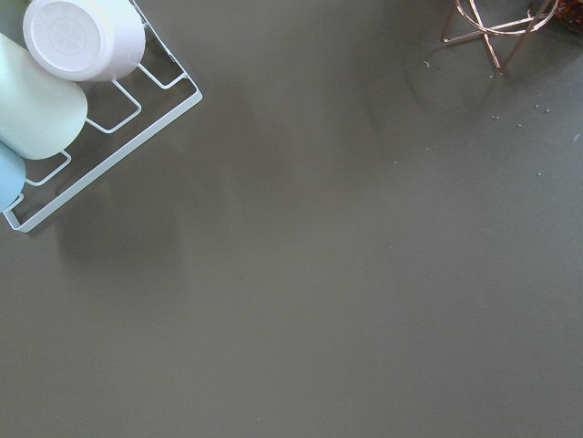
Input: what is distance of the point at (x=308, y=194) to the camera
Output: 15.6 inches
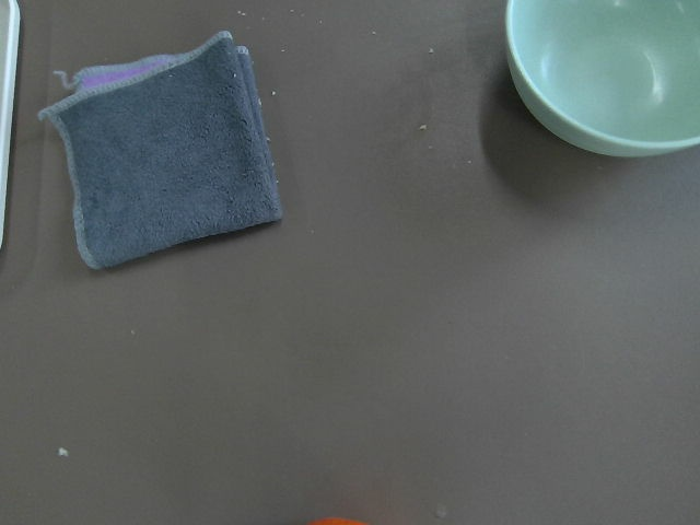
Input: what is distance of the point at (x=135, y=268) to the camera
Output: 12.3 inches
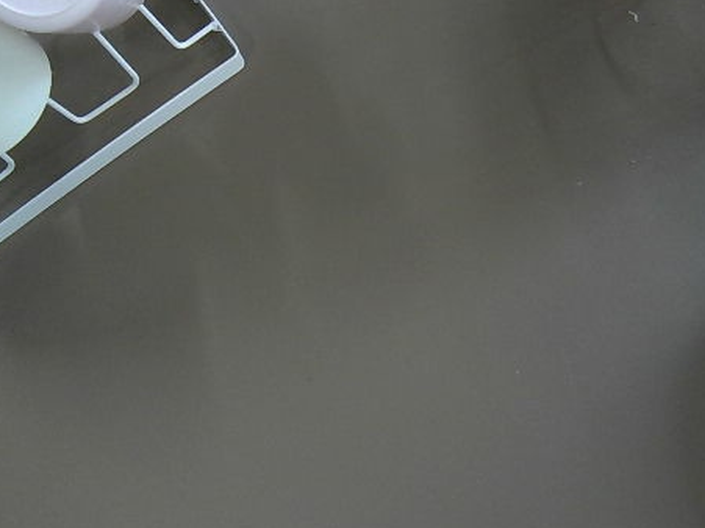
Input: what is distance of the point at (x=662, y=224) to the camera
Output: 14.9 inches
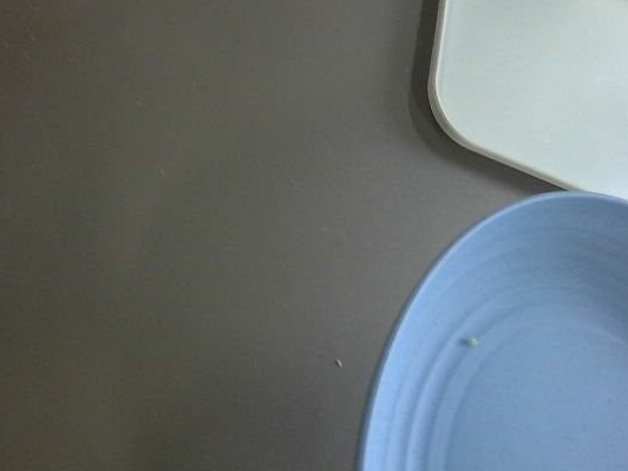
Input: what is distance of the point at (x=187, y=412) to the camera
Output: 9.1 inches
